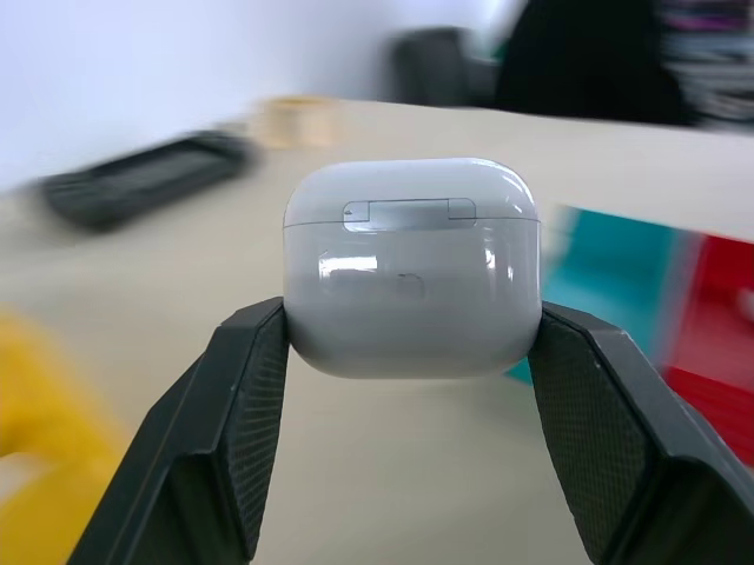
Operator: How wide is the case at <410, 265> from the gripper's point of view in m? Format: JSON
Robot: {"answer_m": 0.051}
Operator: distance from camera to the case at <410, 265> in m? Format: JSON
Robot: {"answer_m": 0.088}
